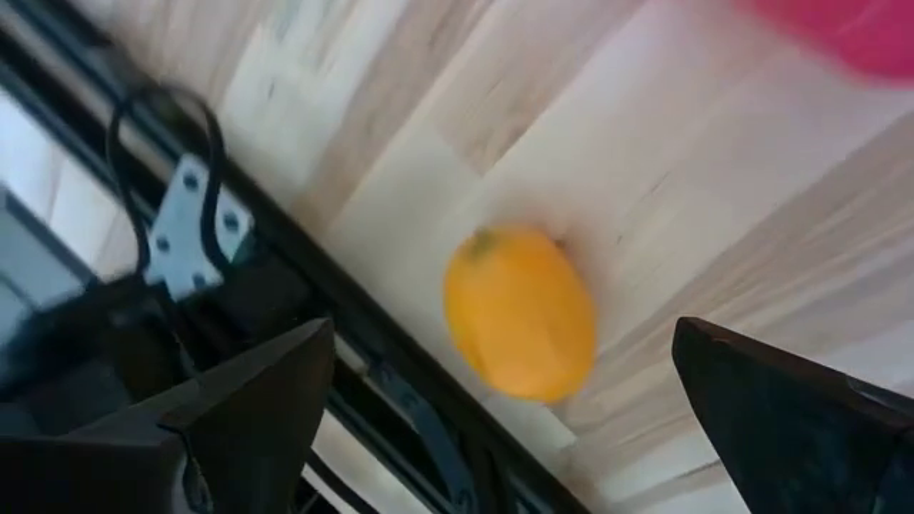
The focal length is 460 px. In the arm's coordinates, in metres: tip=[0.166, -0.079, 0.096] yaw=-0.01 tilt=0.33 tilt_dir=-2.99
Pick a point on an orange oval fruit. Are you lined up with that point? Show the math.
Orange oval fruit: pixel (520, 313)
Going straight down, the gripper lands at: (567, 209)
Offset right in the image ~ -0.009 m
Offset up in the image ~ -0.027 m
Image right, in the arm's axes = (cos(yaw), sin(yaw)) = (cos(-0.01), sin(-0.01)) = (1.000, -0.010)
Image up, in the arm's axes = (-sin(yaw), cos(yaw)) = (0.010, 1.000)
Move = offset right * image right + offset up * image up = -0.009 * (1.000, -0.010) + (-0.027) * (0.010, 1.000) = (-0.009, -0.027) m
New position = tip + move = (0.166, -0.079) + (-0.009, -0.027) = (0.157, -0.106) m
Length of the move = sqrt((-0.009)**2 + (-0.027)**2) = 0.028 m
Lined up (within 0.02 m)? 0.028 >= 0.02, so no
